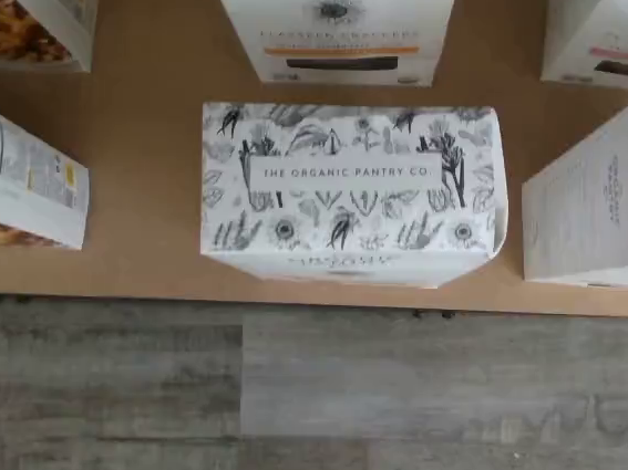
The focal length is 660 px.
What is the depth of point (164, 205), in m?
0.464
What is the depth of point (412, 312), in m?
0.512
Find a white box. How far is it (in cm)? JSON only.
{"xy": [333, 24], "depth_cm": 36.5}
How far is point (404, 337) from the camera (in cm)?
51.1
